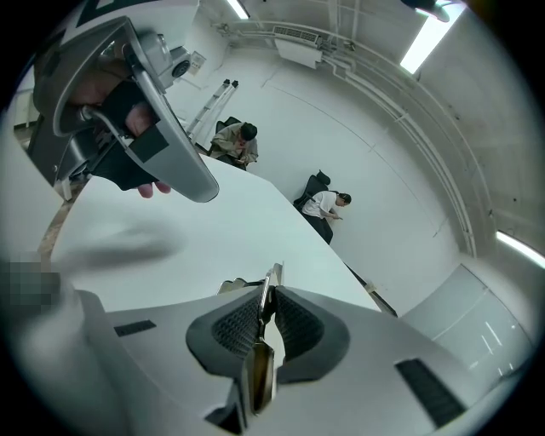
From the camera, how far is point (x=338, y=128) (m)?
The depth is 1.85 m.
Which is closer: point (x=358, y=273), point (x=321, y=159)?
I'd say point (x=321, y=159).
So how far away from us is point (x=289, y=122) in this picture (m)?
It's roughly 2.06 m from the lens.
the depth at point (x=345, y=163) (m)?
Around 2.01 m.
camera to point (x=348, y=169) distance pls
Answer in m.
Point (x=348, y=169) sits about 2.03 m away.
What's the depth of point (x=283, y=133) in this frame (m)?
2.16 m, roughly.
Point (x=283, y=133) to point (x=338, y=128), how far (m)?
About 1.03 m, straight-line.
